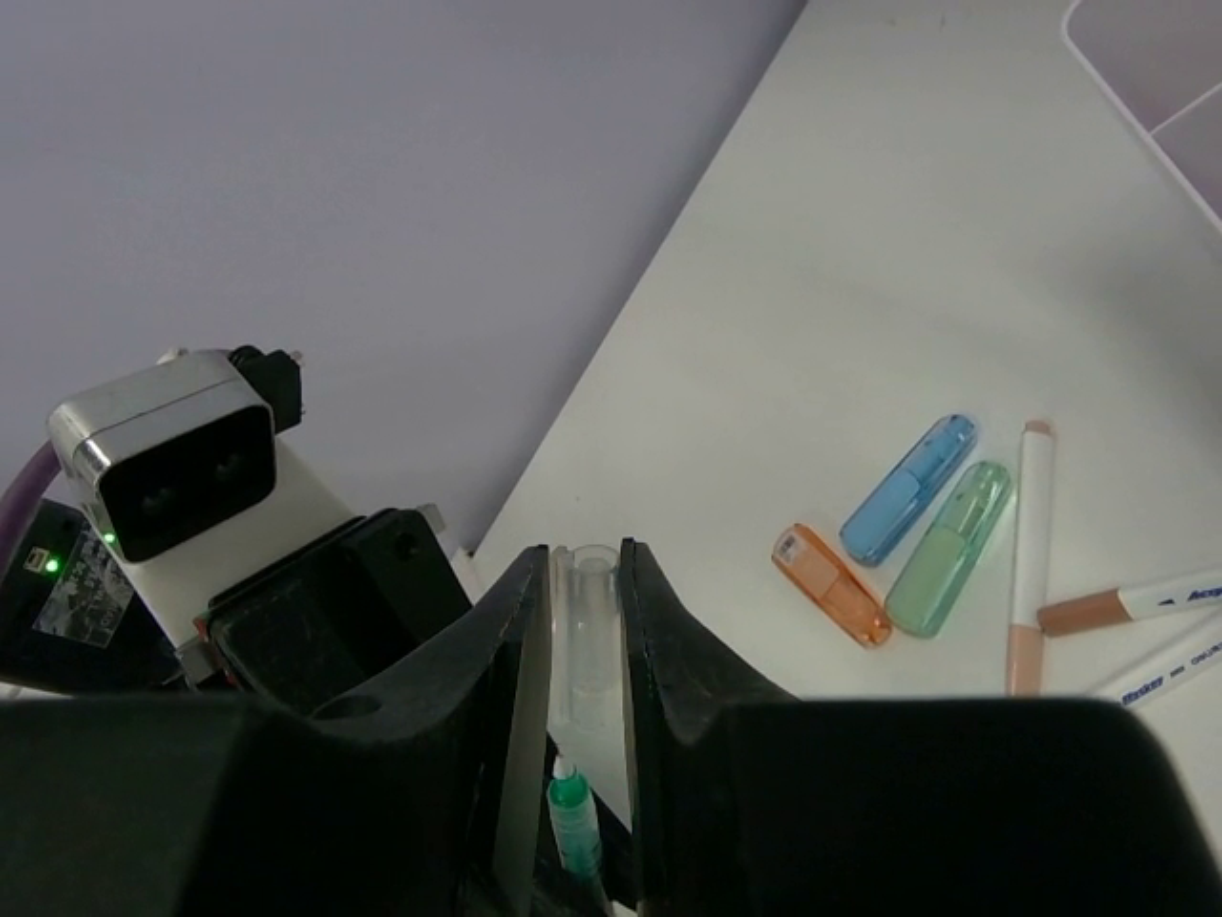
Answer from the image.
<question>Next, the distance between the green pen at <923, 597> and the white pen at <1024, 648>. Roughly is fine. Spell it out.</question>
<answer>Five centimetres.</answer>
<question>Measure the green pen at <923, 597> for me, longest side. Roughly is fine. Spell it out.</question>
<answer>Nine centimetres.</answer>
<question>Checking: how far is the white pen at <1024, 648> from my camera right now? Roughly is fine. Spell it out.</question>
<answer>Thirty centimetres.</answer>
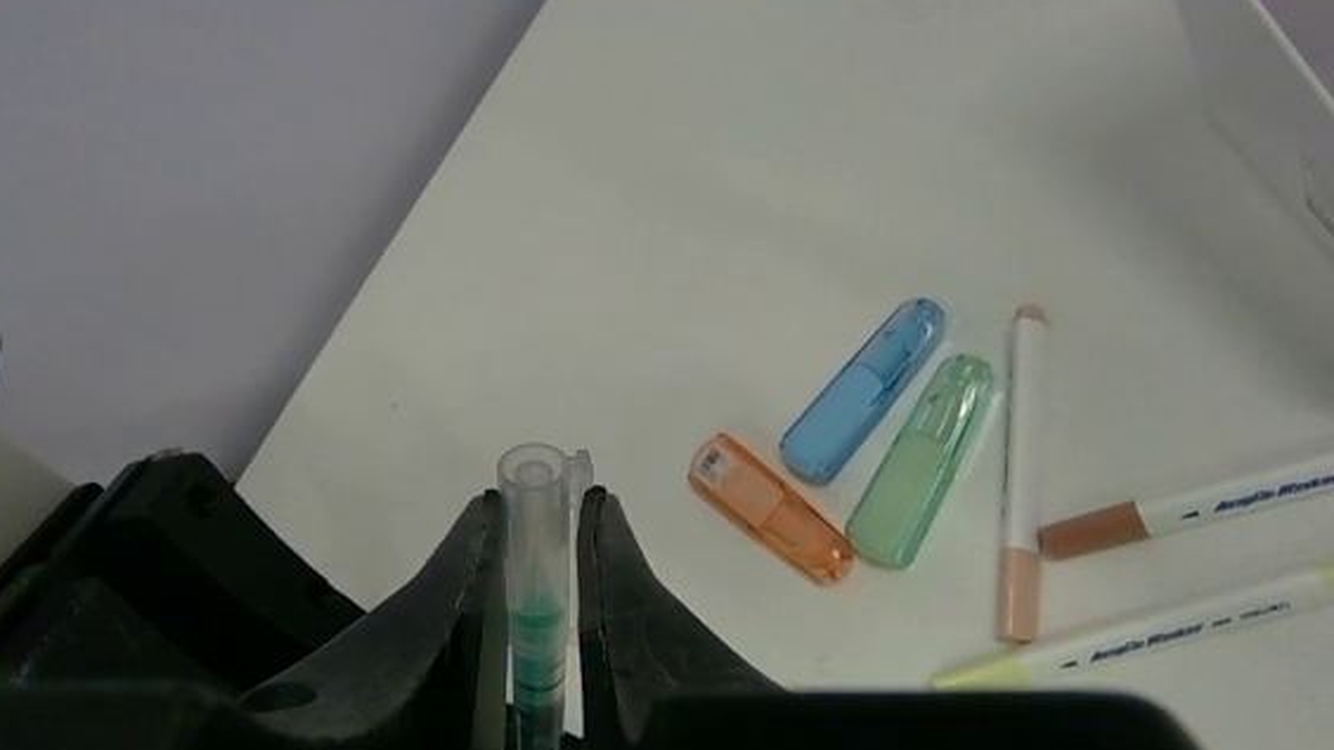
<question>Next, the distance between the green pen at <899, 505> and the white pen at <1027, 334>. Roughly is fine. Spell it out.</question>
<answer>Eight centimetres.</answer>
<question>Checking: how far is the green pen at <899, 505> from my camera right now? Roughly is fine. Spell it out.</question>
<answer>Thirty-five centimetres.</answer>
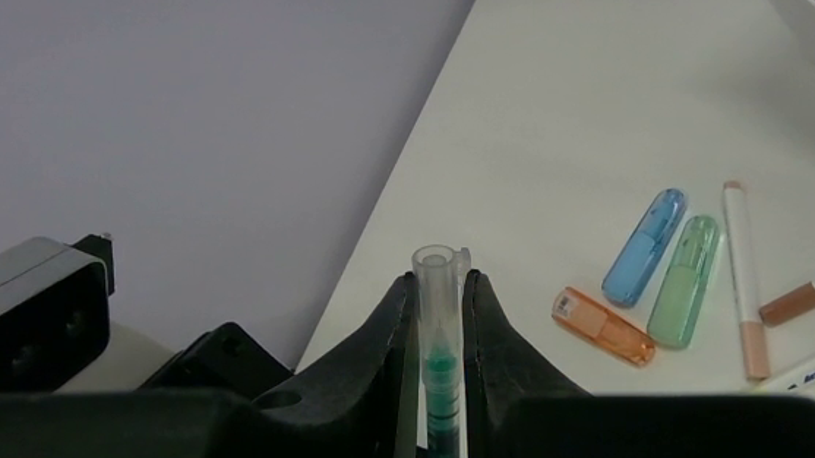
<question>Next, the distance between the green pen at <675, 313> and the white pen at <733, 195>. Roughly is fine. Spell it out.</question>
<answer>Eight centimetres.</answer>
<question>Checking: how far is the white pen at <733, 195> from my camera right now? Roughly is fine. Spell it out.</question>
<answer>Thirty-six centimetres.</answer>
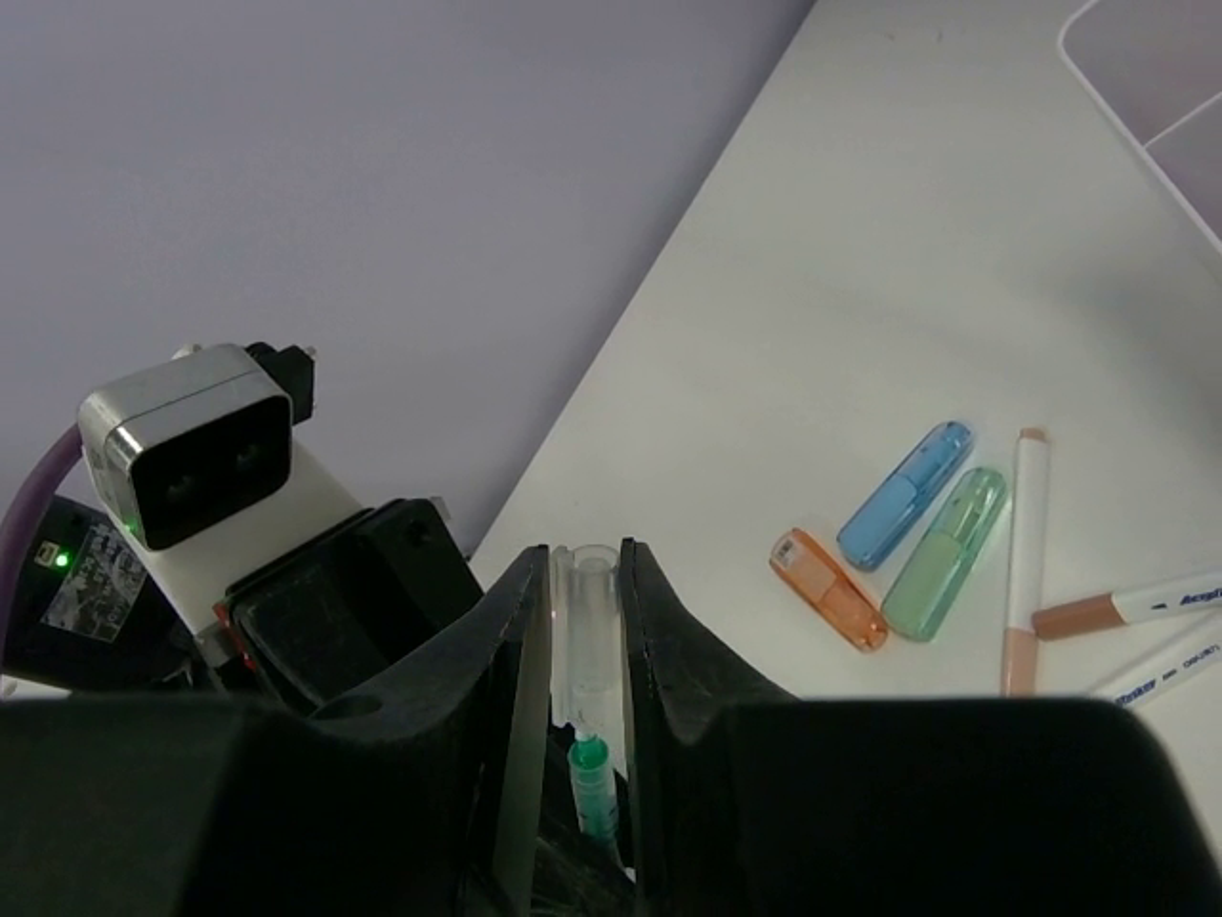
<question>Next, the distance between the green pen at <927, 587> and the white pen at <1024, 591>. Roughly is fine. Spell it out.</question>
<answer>Four centimetres.</answer>
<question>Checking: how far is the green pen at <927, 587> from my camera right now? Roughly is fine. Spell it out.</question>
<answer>Thirty-four centimetres.</answer>
